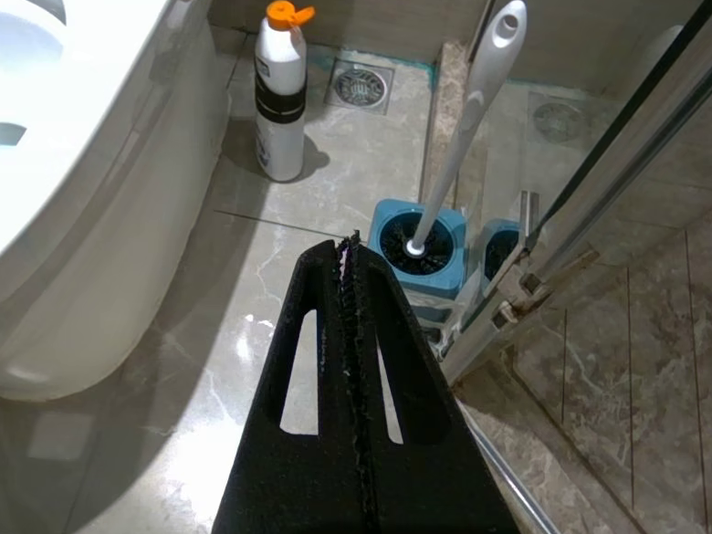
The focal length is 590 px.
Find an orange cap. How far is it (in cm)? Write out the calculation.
Location: (285, 18)
Edges: (267, 15), (314, 15)
Span in the image = 314 - 267 = 47 px
Actual span ≈ 5.1 cm
Depth = focal length * actual span / span in the image = 590 * 5.1 / 47 = 64.0 cm
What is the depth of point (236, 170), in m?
0.81
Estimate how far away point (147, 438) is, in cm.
67.7
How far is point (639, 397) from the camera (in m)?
0.64
